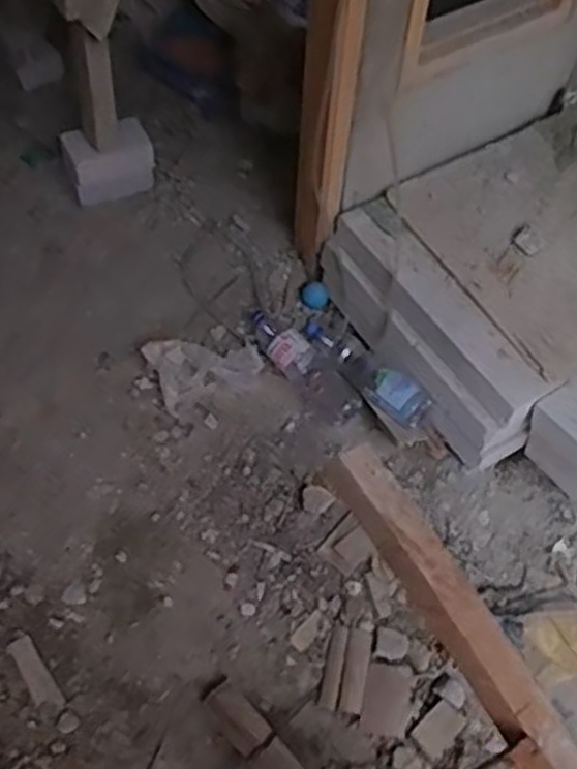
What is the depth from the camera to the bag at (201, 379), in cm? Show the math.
Opposite edges: (146, 364), (264, 364)
Actual span parallel to the image plane ≈ 26.0 cm
Apparent span = 264 − 146 = 118 px
Focal length ≈ 790 px
Distance = focal length × actual span ÷ apparent span = 790 × 26.0 ÷ 118 = 174.1 cm
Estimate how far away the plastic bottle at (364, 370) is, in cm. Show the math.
Opposite edges: (302, 329), (424, 416)
Actual span parallel to the image plane ≈ 33.1 cm
Apparent span = √((424 − 302)² + (416 − 329)²) = 150 px
Distance = focal length × actual span ÷ apparent span = 790 × 33.1 ÷ 150 = 174.3 cm
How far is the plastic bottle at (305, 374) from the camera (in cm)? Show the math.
Opposite edges: (255, 309), (353, 416)
Actual span parallel to the image plane ≈ 32.5 cm
Apparent span = √((353 − 255)² + (416 − 309)²) = 145 px
Distance = focal length × actual span ÷ apparent span = 790 × 32.5 ÷ 145 = 177.1 cm
